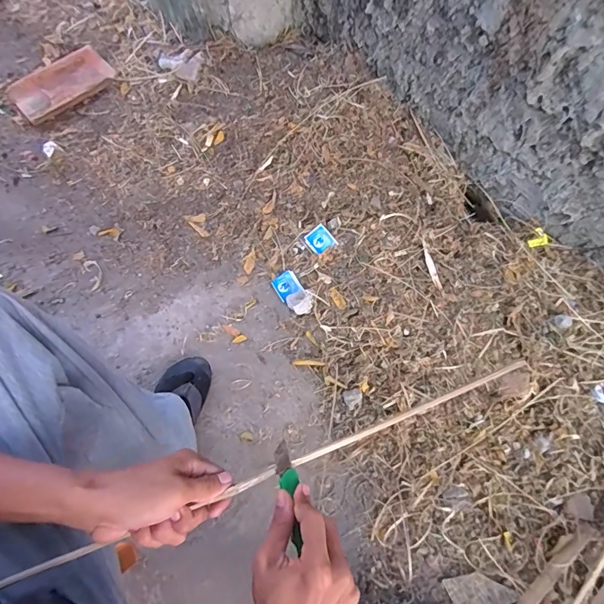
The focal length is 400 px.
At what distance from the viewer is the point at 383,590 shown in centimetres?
68.4

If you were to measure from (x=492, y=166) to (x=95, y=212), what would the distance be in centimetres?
99.9

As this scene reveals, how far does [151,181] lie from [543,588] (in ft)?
3.951

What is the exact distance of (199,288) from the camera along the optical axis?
3.138ft

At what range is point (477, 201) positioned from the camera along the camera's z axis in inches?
41.39

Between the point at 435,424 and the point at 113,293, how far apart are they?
2.514ft

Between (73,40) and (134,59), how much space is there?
26.7 cm

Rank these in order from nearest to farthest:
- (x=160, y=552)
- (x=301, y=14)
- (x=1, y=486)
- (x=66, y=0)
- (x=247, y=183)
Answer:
(x=1, y=486)
(x=160, y=552)
(x=247, y=183)
(x=301, y=14)
(x=66, y=0)

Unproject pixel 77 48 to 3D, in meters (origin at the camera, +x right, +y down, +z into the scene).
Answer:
(-0.710, -0.801, 1.267)

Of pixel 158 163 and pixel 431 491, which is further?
pixel 158 163

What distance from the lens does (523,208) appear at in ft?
3.169

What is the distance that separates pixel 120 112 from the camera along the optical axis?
1162 millimetres

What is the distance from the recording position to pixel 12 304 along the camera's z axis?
17.76 inches

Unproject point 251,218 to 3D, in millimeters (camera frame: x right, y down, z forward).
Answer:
(-126, -211, 1008)

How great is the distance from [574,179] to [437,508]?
0.704 metres

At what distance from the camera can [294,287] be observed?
95.1 cm

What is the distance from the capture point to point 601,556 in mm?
680

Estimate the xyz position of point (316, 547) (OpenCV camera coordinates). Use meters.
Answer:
(0.013, 0.210, 0.343)

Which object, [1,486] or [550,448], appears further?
[550,448]

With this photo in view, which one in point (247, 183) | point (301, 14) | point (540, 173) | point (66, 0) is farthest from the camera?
point (66, 0)

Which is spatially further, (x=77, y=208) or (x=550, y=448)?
(x=77, y=208)

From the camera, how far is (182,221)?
102.3 cm

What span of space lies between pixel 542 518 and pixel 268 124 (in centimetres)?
106.7
